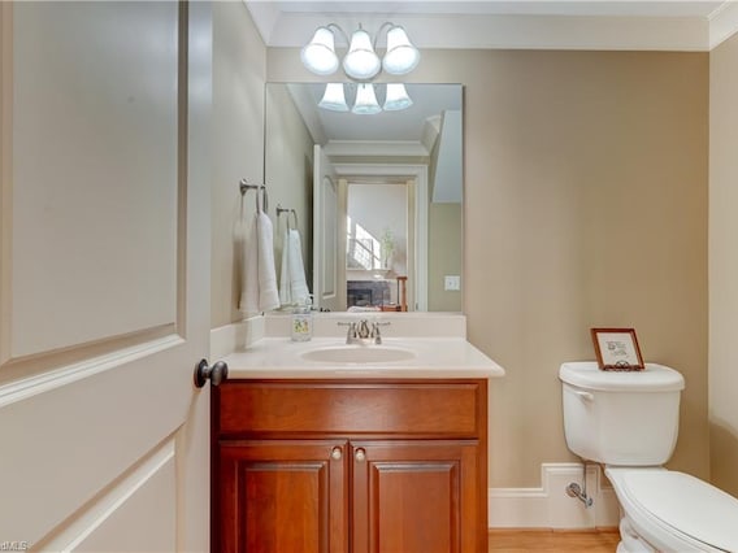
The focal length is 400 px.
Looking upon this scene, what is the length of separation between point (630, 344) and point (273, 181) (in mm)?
1703

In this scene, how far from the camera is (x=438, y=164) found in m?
1.79

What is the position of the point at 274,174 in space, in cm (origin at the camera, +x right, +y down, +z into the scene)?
(-42, -46, 180)

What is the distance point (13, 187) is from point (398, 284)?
1.50 m

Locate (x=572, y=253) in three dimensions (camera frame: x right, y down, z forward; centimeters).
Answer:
(91, -10, 172)

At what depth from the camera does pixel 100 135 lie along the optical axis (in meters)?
0.53

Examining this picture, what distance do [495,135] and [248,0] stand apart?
1.12 meters

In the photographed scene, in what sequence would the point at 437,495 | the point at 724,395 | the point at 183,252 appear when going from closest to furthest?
1. the point at 183,252
2. the point at 437,495
3. the point at 724,395

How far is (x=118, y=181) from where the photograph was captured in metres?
0.57

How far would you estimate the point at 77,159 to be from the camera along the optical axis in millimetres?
493

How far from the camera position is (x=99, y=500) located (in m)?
0.54

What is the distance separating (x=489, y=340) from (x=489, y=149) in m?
0.85

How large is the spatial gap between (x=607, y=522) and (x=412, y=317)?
4.02ft

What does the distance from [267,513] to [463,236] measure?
1.27 meters

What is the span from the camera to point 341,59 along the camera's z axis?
1773mm

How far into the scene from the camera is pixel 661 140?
1710mm

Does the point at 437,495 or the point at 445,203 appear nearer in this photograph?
the point at 437,495

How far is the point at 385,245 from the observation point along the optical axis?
1.84 m

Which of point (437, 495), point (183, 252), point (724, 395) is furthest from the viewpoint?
point (724, 395)

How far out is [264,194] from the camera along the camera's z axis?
1.59 meters

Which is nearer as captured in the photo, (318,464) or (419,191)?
(318,464)

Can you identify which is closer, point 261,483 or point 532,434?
point 261,483

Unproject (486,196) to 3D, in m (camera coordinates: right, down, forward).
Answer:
(0.53, -0.36, 1.74)
